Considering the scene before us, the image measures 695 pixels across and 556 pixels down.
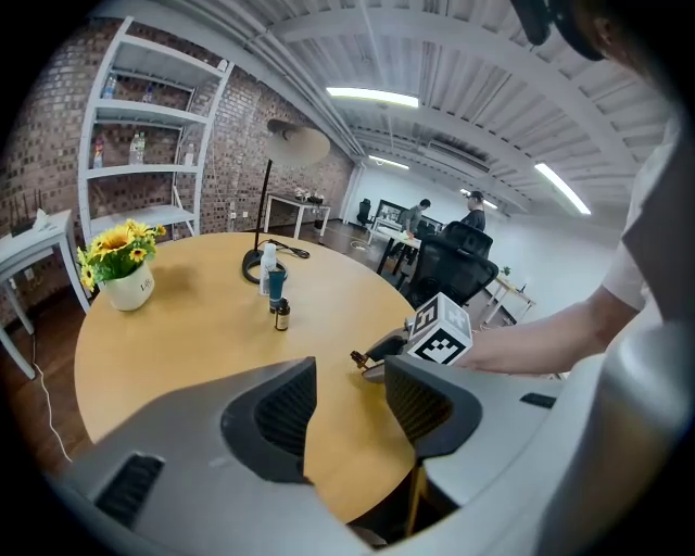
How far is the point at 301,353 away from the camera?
30.8 centimetres

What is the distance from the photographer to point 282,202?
312.7 centimetres

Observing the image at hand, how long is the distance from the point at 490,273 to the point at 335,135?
453.8cm

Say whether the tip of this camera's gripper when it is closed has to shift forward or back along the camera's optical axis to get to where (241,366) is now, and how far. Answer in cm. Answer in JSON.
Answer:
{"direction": "forward", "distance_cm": 12.7}

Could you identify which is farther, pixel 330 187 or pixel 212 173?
pixel 330 187

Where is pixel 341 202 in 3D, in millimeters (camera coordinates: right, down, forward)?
(-344, -2691, 5976)

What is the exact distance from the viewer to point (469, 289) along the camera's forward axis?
933mm

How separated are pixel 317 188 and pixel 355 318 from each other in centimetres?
444.8

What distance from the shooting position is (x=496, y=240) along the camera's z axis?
4.03 m

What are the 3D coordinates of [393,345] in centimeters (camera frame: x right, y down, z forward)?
(8.8, 14.9, 31.3)

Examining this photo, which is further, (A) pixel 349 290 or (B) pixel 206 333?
(A) pixel 349 290

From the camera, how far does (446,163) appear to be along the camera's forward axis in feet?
10.15

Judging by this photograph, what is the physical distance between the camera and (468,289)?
937 mm

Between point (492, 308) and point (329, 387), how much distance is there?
4612mm

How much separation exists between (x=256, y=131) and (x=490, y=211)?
6.31m

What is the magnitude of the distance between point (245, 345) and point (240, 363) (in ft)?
0.13

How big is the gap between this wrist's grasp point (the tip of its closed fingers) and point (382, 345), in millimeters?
239

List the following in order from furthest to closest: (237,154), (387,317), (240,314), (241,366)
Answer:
(237,154) → (387,317) → (240,314) → (241,366)

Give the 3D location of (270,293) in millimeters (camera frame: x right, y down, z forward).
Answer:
(-182, 48, 352)

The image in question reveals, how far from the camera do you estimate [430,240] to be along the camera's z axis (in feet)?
3.15

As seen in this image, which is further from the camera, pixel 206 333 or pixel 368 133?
pixel 368 133

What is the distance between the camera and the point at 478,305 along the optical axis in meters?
3.13

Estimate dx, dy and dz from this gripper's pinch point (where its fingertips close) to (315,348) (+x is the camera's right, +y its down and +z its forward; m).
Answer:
(-0.083, 0.109, 0.221)

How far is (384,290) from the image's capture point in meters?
0.68

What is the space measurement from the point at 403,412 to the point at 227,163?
277.0cm

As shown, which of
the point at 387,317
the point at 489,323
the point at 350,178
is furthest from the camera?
the point at 350,178

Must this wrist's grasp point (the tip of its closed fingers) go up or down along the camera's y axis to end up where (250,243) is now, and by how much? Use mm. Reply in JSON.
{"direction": "up", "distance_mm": 183}
